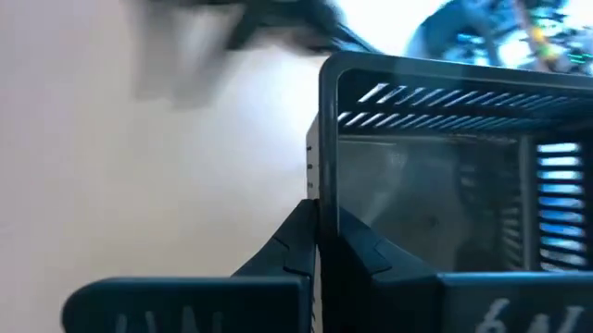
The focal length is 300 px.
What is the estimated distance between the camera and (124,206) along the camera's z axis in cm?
24.3

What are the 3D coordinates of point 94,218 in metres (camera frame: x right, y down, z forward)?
(-0.153, 0.039, 0.228)

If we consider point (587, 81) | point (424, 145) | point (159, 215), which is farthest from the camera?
point (159, 215)

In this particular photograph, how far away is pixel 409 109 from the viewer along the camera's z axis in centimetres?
13.9

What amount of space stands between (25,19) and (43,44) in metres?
0.02

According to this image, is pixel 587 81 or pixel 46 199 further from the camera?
pixel 46 199

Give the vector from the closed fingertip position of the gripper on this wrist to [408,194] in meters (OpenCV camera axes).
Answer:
(0.055, -0.003, 0.065)

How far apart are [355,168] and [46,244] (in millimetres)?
216

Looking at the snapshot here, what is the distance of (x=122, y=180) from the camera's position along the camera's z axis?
0.810ft

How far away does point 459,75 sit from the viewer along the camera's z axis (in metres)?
0.10

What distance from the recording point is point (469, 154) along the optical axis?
186mm

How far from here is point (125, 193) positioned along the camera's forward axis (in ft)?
0.81

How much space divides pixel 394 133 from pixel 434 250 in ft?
0.24

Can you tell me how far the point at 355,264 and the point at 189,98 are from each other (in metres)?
0.28

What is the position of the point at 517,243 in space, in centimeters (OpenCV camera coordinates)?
(14.0, 4.8, 18.7)

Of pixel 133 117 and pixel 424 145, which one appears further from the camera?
pixel 133 117

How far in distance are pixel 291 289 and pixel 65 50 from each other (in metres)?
0.30

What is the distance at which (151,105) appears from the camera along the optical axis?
0.28 meters

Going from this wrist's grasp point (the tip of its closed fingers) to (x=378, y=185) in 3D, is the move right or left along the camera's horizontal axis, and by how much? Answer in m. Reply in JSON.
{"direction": "right", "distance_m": 0.037}

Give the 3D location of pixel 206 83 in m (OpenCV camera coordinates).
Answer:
(-0.094, -0.089, 0.320)

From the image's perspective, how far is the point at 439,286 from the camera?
0.123 feet

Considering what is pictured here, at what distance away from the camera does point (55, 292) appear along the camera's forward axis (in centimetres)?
20.3

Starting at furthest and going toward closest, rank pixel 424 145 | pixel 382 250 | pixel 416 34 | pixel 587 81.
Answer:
1. pixel 416 34
2. pixel 424 145
3. pixel 587 81
4. pixel 382 250

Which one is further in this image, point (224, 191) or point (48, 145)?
point (224, 191)

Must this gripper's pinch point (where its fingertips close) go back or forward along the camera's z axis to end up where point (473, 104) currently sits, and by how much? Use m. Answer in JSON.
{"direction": "forward", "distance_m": 0.026}

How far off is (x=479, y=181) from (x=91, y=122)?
290 millimetres

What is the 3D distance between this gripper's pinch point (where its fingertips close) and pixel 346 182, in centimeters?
6.0
